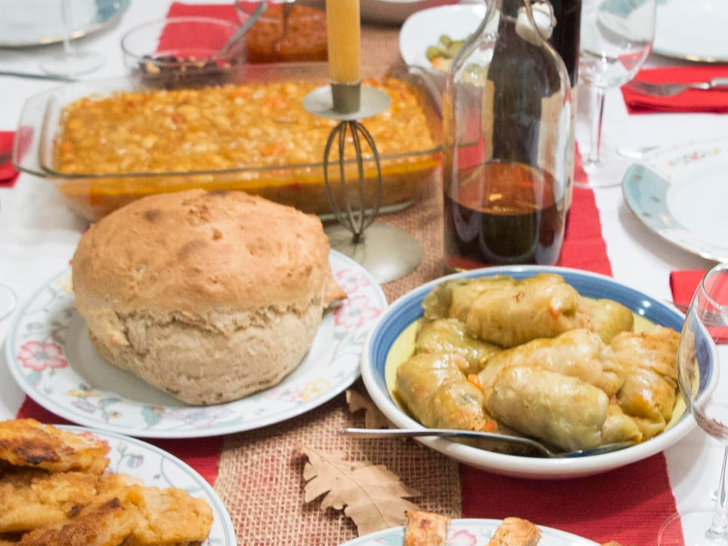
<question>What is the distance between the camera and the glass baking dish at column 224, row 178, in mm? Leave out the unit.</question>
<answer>1304</answer>
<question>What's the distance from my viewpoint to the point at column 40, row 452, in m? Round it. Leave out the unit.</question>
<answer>0.98</answer>
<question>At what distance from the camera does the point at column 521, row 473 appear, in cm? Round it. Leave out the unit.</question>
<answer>102</answer>
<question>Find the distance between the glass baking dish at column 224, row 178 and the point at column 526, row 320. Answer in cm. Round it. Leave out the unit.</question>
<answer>34</answer>
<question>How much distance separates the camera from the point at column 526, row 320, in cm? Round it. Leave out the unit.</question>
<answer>111</answer>
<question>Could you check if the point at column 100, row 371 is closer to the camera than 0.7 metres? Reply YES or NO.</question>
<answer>NO</answer>
